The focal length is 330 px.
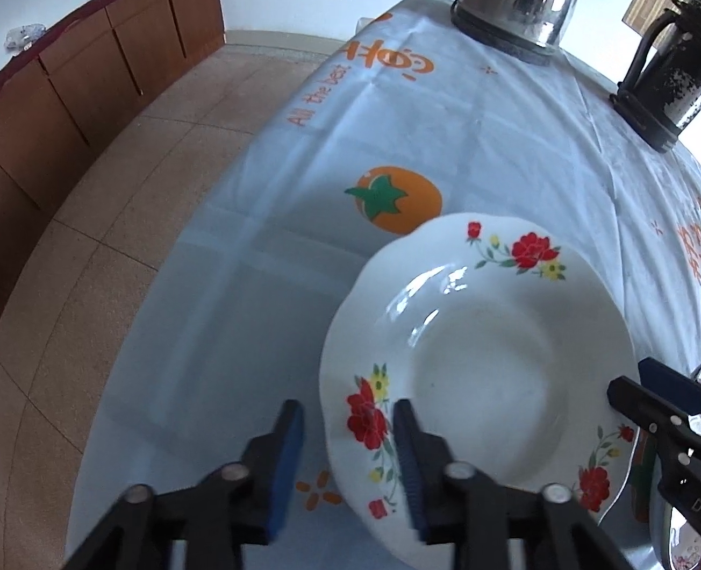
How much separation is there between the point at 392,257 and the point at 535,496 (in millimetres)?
107

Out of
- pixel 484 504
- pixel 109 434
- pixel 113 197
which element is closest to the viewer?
pixel 484 504

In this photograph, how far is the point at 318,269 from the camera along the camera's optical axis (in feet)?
0.555

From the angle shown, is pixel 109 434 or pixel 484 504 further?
pixel 109 434

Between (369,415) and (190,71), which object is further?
(190,71)

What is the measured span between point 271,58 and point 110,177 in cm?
115.7

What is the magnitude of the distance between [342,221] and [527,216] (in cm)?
12.8

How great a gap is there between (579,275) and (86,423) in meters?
1.300

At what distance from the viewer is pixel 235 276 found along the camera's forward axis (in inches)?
6.45

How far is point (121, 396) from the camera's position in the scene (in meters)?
0.132

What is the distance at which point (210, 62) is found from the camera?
1.606 meters

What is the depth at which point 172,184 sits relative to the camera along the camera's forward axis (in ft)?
3.883

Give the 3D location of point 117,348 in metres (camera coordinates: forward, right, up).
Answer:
(0.902, -0.797, -0.190)

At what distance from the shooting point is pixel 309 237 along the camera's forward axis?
176 mm

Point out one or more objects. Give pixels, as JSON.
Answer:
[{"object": "brown sideboard", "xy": [33, 121]}]

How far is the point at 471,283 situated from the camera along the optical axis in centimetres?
16.0

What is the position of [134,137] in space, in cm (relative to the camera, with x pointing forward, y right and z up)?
(130.2, -108.8, 79.6)

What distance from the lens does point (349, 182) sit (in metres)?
0.194
